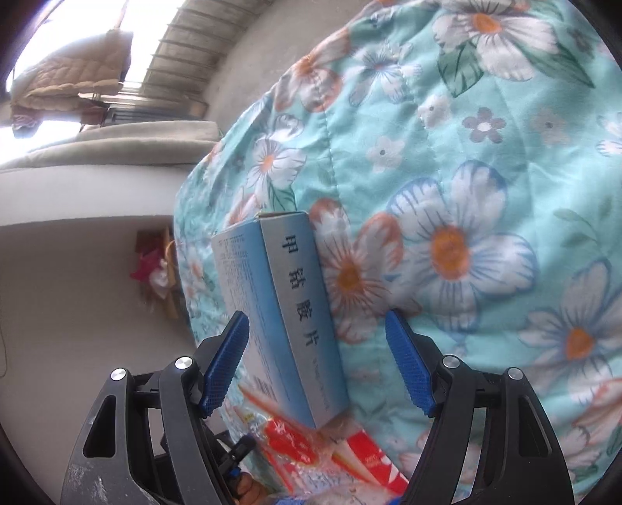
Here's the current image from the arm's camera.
The bag near (x=311, y=447) farther than the spot at (x=413, y=356) by? Answer in mm. Leave out the unit.
76
Camera-to-spot at (x=442, y=425) range? Answer in mm. Leave out the unit.
46
How far back from the lens is the spot at (x=328, y=412)? Answer in mm. Leave out the unit.
125
Looking at this photo, what's the depth of the spot at (x=327, y=405)? Answer in mm. Leave out the unit.
125
Which is farther away in this picture, the spot at (x=265, y=100) or the spot at (x=147, y=369)?
spot at (x=147, y=369)
Based on this photo, what's the distance between the spot at (x=328, y=412) and the bag near (x=311, y=447)? Answer in mm. Leave out the unit.
74
Give me the range from the camera to the spot at (x=460, y=268). Answer in mm. Leave out the unit.
84
